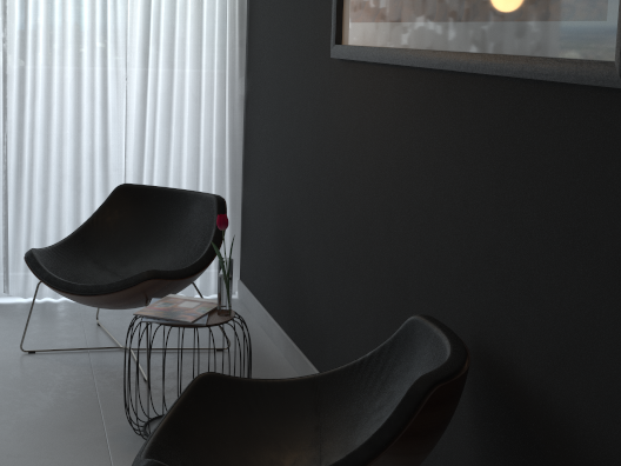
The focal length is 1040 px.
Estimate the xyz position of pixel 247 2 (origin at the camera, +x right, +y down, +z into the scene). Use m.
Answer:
(-0.33, -1.20, 5.35)

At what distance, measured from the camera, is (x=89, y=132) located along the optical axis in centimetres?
524

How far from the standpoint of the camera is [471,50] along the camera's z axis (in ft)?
8.94

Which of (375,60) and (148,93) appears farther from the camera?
(148,93)

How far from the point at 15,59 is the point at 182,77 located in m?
0.85

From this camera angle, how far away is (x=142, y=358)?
14.8 ft

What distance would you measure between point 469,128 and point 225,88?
9.07 ft

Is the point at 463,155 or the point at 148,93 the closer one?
the point at 463,155

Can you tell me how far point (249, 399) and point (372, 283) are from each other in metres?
0.75

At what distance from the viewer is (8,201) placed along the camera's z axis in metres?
5.22

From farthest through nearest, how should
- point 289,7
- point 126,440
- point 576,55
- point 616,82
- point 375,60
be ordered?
point 289,7, point 126,440, point 375,60, point 576,55, point 616,82

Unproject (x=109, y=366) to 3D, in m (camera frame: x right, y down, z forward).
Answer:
(-0.85, 0.57, 4.38)

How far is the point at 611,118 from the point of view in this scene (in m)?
2.11

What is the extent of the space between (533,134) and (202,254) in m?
2.24

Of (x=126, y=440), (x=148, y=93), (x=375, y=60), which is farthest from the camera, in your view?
(x=148, y=93)

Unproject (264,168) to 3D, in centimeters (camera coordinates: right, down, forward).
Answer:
(-23, -31, 503)

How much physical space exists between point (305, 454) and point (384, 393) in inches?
10.4

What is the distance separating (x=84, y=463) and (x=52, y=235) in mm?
2118

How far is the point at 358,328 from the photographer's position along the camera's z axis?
12.0 feet

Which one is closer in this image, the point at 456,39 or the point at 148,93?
the point at 456,39

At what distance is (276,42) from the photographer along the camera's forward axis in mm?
4754

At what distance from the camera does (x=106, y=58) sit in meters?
5.15

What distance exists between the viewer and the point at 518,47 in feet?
8.12
